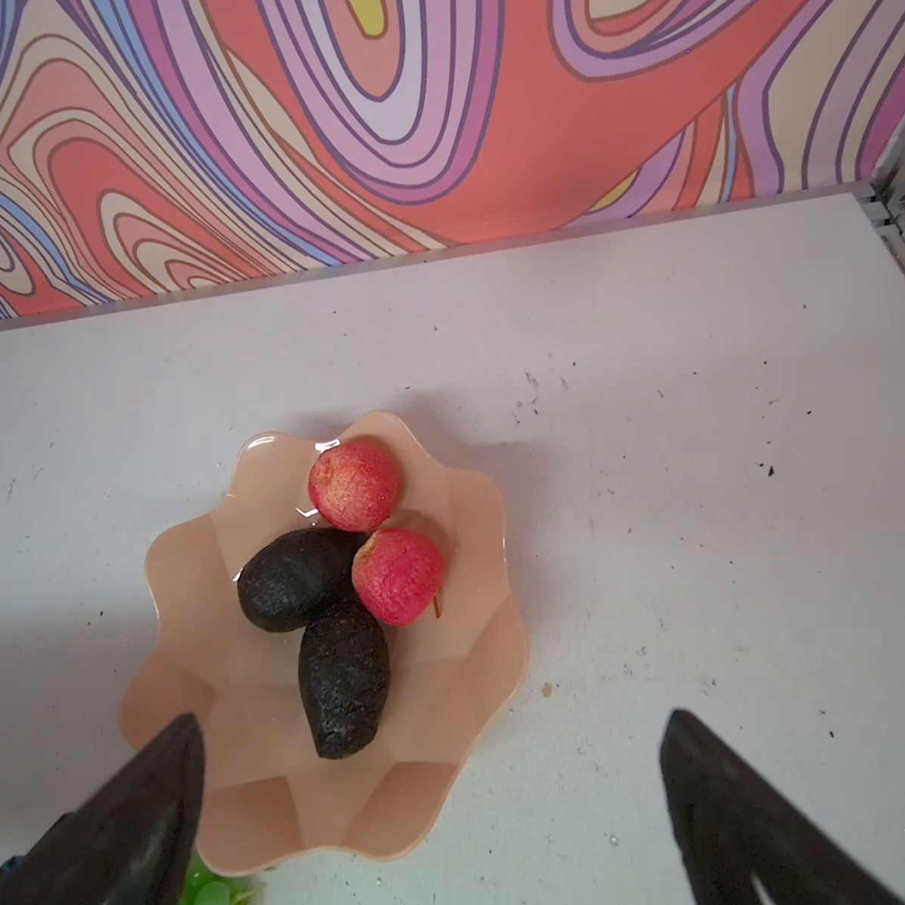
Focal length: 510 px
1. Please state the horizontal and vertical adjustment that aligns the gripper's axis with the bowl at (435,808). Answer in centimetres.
0.6cm right and 17.0cm down.
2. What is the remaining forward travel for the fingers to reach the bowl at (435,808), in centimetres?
Approximately 8.5cm.
